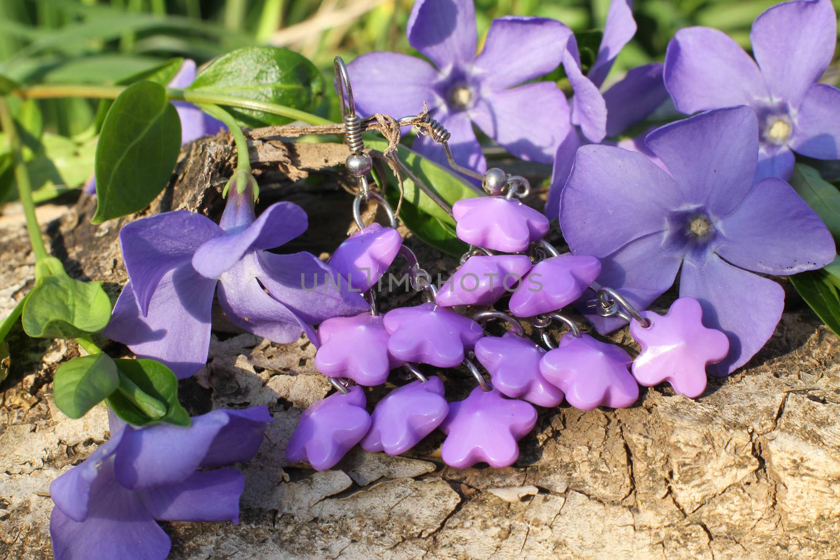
Q1. How distant is the purple petal at column 711, row 156 from the small green leaf at column 136, row 150? Round it.
A1. approximately 0.07 m

Q2. Tell me the distance between the camera and the purple clay charm at column 677, row 348. Round it.
A2. approximately 0.12 m

Q3. Give me the range from the camera to the purple petal at column 711, row 156. Round it.
A3. approximately 0.12 m

Q4. Camera-to-small green leaf at column 136, row 150 range? Round it.
A4. approximately 0.14 m

